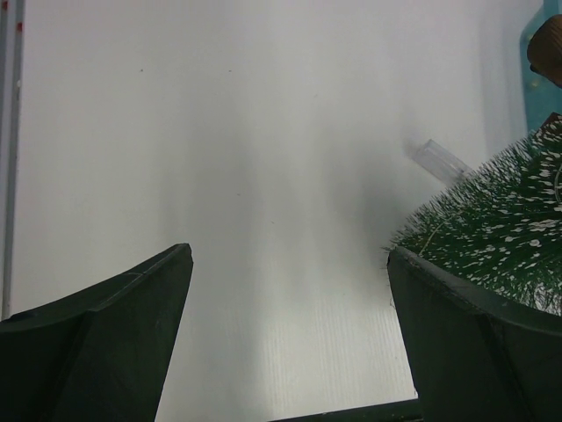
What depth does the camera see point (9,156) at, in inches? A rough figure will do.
Approximately 16 in
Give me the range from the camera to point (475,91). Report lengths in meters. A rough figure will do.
Approximately 0.48 m
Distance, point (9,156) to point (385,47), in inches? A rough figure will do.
Approximately 20 in
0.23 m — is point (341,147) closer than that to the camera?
No
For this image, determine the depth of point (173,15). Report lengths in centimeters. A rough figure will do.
Approximately 46 cm
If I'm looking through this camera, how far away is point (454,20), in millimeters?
Approximately 497 mm
